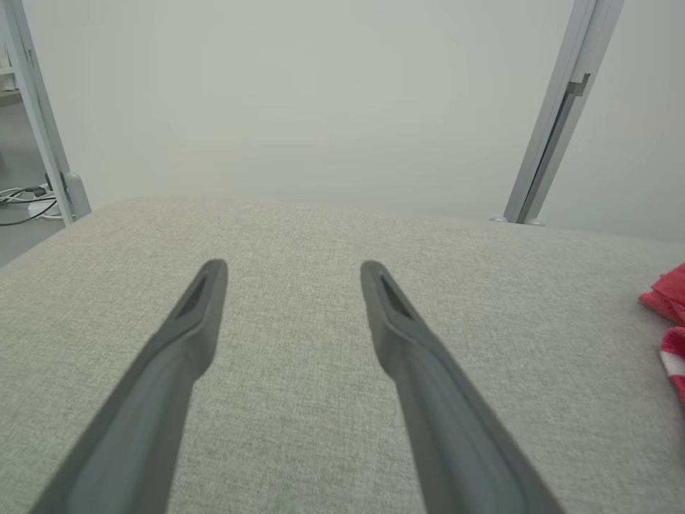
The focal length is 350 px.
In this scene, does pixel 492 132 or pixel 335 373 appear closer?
pixel 335 373

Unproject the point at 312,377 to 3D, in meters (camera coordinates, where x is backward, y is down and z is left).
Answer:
(-0.208, 0.072, 0.018)

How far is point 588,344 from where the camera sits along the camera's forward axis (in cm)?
24.8

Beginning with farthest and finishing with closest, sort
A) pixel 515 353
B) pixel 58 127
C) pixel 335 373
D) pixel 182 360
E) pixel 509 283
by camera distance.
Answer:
pixel 58 127 → pixel 509 283 → pixel 515 353 → pixel 335 373 → pixel 182 360

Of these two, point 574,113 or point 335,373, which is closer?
point 335,373

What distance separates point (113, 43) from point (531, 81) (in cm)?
74.8

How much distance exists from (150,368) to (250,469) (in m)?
0.126

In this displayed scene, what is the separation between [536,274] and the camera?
31.7 cm

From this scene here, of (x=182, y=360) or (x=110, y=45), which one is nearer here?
(x=182, y=360)

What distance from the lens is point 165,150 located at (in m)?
0.708

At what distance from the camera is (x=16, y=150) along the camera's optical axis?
60.56 inches

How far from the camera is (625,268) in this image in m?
0.341

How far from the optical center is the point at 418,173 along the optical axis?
0.683 m

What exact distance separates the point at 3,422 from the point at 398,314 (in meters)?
0.228

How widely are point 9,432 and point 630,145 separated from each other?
2.809 feet

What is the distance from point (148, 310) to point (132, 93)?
615 mm

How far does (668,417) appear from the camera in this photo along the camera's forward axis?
20.5cm

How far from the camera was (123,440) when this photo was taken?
0.055 meters

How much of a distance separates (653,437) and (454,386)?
0.664ft

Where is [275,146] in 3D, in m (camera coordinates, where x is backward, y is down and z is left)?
(-0.681, -0.220, 0.133)

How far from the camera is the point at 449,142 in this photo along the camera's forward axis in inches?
25.48

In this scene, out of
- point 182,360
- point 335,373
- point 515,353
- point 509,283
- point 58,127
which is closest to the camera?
point 182,360

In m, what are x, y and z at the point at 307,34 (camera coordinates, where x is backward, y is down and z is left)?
(-0.572, -0.375, 0.058)
